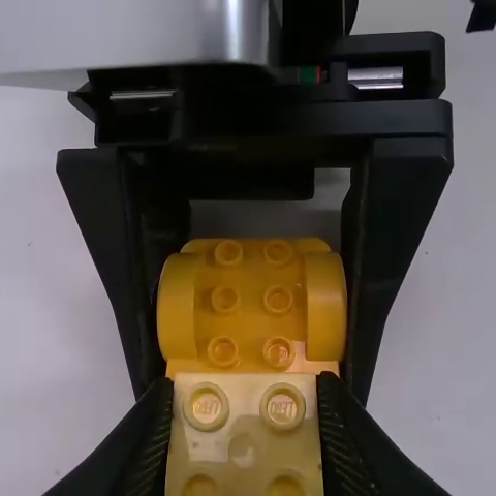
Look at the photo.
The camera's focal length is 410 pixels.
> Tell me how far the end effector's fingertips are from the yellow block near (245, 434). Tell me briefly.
The yellow block near (245, 434) is located 0.8 centimetres from the end effector's fingertips.
